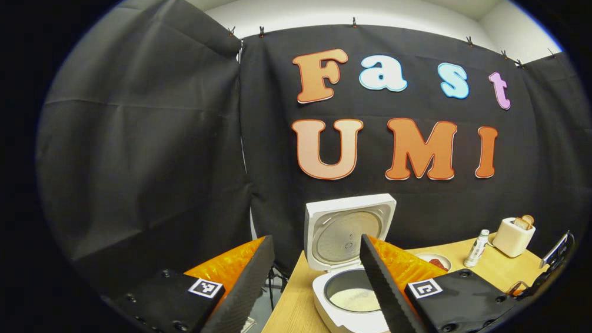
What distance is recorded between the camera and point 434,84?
0.644 m

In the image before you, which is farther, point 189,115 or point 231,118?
point 231,118

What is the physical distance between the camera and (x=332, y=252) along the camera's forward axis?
433 millimetres

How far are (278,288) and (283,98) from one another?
4.602 ft

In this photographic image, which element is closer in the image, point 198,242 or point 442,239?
point 198,242

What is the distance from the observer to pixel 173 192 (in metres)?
0.536

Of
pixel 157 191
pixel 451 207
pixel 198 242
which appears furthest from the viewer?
pixel 451 207

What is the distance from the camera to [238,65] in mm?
902

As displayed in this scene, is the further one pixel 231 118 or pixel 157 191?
pixel 231 118

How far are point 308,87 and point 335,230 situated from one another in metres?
0.743

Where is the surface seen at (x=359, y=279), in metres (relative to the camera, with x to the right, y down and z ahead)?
(0.174, 0.379, 0.438)

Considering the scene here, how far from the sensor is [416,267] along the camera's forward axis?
3.14 inches

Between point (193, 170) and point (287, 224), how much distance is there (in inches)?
24.18

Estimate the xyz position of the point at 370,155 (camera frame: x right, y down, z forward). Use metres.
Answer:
(0.330, -0.054, 0.788)

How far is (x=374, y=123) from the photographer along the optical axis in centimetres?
76.2

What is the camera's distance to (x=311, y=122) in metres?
0.858

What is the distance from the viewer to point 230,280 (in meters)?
0.083

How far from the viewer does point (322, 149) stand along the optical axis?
86.3 centimetres

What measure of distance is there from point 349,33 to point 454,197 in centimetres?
111.0

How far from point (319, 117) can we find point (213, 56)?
0.647 metres

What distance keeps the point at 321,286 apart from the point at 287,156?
699mm

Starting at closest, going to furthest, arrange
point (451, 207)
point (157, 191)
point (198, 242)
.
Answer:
point (157, 191) → point (198, 242) → point (451, 207)

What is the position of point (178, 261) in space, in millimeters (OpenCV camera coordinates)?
(-427, 379, 488)
